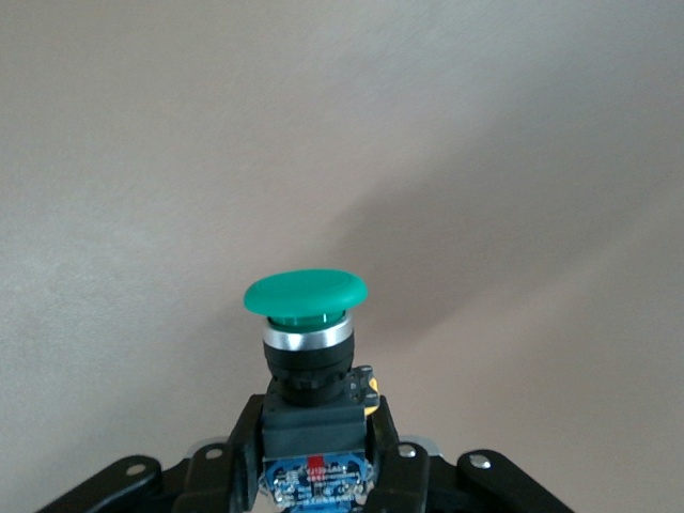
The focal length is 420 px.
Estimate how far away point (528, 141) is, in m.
0.209
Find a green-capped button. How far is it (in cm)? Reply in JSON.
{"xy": [307, 299], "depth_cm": 12.5}
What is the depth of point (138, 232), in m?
0.194
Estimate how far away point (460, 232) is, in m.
0.215
